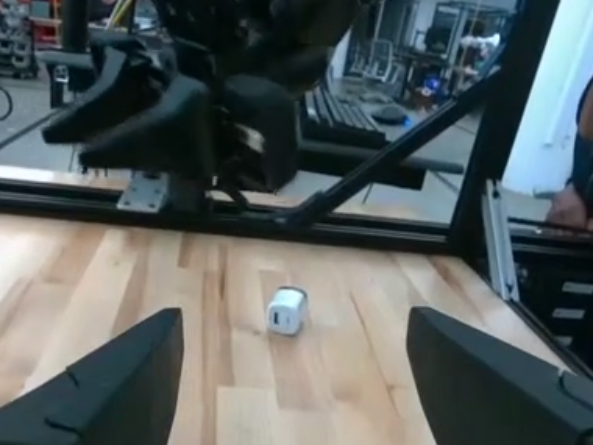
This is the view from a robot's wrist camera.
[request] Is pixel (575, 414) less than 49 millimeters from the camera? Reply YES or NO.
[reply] NO.
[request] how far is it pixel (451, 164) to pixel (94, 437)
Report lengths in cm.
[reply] Looks like 81.8 centimeters.
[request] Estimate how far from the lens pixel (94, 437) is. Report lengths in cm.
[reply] About 5.8 centimeters from the camera.
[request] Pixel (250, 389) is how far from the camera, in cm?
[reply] Around 36.7 centimeters.
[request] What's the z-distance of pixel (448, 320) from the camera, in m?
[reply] The depth is 0.100 meters.
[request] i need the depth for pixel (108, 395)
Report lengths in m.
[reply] 0.064 meters or so.
